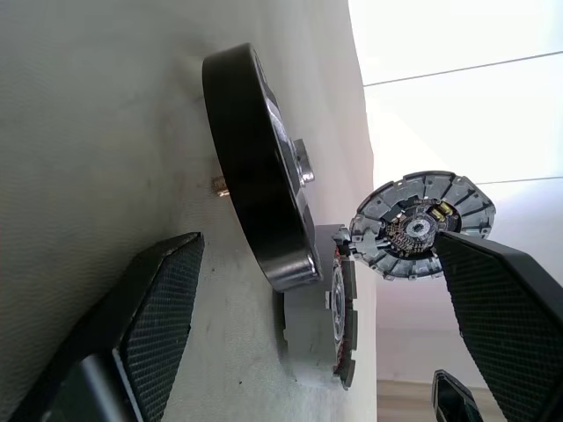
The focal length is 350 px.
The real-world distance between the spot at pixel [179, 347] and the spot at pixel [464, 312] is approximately 7.0 cm.
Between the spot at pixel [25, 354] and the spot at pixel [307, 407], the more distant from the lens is the spot at pixel [307, 407].
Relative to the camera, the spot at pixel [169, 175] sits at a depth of 9.9 cm.
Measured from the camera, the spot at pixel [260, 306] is 15.7 cm away.
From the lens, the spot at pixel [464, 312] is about 8.6 cm away.
